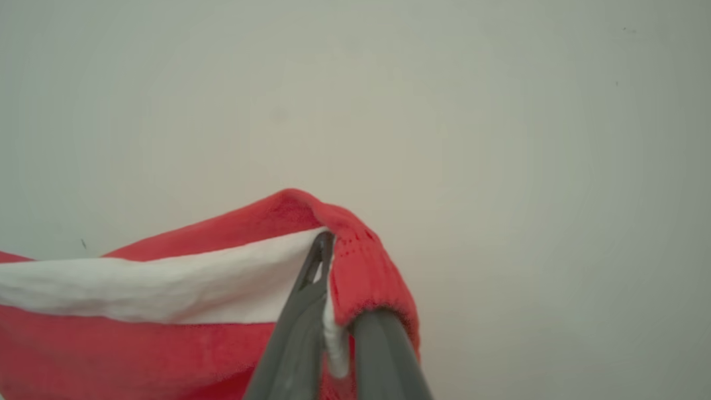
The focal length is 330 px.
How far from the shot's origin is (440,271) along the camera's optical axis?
233mm

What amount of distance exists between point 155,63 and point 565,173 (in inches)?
13.89

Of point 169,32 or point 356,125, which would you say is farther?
point 169,32

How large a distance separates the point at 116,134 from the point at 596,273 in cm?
42.0

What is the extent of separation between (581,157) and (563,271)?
90mm

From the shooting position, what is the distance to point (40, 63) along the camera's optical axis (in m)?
0.362

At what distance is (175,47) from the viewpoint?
0.310 meters

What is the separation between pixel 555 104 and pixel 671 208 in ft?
0.364

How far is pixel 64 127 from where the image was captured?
0.353 meters

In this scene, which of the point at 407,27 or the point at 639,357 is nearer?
the point at 639,357

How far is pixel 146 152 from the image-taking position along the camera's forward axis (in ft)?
0.988

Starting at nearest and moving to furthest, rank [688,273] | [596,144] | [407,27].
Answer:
[688,273]
[596,144]
[407,27]

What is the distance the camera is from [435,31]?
0.294 metres

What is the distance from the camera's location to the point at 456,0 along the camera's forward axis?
0.295 m

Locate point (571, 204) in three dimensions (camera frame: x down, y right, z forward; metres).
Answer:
(0.003, 0.141, 0.212)

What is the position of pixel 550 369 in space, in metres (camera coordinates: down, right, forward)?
(0.120, 0.139, 0.218)

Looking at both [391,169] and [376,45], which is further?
[376,45]

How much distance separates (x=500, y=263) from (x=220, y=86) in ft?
0.861

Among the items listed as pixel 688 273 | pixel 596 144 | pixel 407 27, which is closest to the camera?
pixel 688 273

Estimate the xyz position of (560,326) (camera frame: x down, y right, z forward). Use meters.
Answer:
(0.086, 0.140, 0.214)

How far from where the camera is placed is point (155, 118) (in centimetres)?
29.1

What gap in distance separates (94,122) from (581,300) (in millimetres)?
455

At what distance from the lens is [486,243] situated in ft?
0.727
